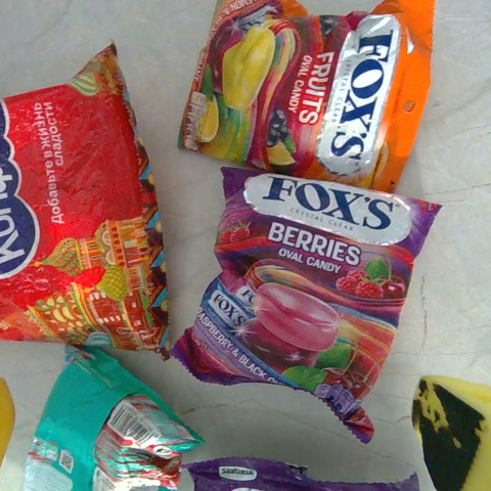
Along the gripper's pointing direction, the purple packet at pixel x=232, y=473 lies ahead of the fingertips by 96 mm.
Lining up the fingers on the purple packet at pixel x=232, y=473 means moving them 15 mm to the right and 167 mm down.
From the end effector fingertips to the fruit packet at pixel x=300, y=311 it is 145 mm.
Compared with the fingertips, the glossy red chip bag at pixel x=23, y=210 sits off to the side by 122 mm to the left.
The forward offset of the glossy red chip bag at pixel x=23, y=210 from the gripper's fingertips along the approach axis is 177 mm.
